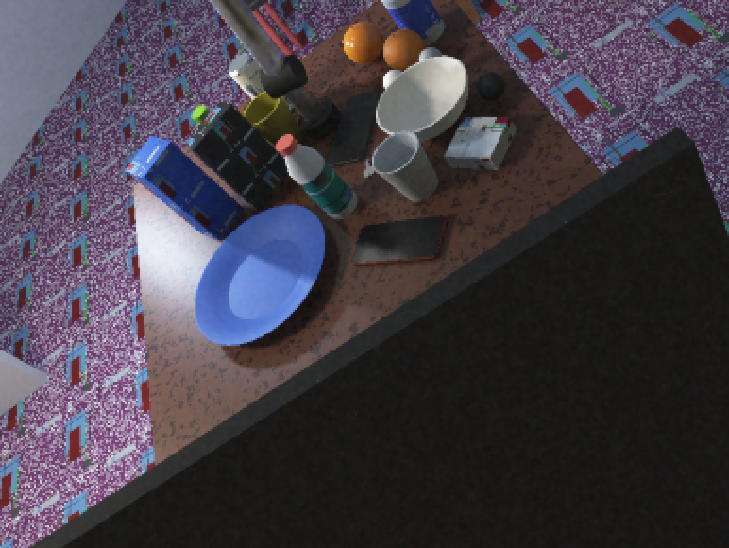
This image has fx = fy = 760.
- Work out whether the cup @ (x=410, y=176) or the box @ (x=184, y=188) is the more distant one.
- the box
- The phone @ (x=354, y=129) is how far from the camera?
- 126.8 cm
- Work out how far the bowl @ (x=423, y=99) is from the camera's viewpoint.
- 120.8 cm
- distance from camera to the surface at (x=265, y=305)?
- 115.8 cm
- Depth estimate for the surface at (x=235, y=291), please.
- 121.5 cm
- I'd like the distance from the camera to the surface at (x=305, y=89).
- 126.2 cm
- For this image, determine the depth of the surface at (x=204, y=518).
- 66.8 cm
